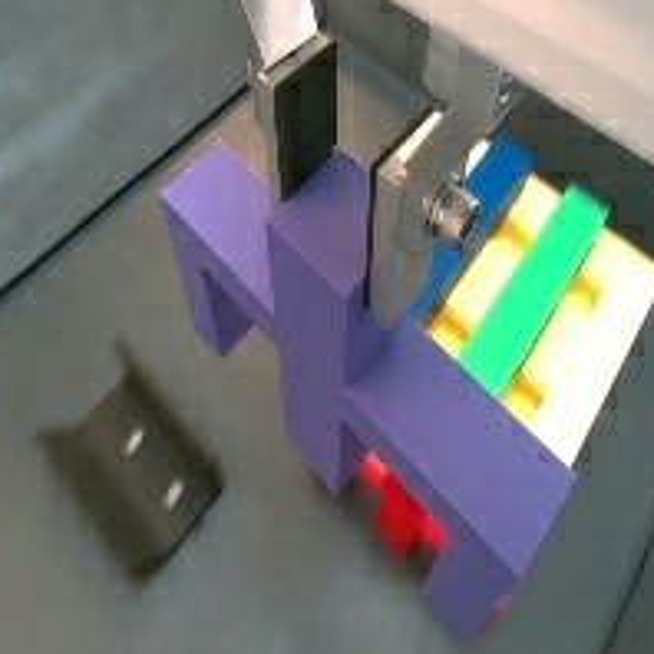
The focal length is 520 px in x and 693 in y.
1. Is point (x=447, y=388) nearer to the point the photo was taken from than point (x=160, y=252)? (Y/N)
Y
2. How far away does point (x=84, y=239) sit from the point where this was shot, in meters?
0.523 metres
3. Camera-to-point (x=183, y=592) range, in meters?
0.378 metres
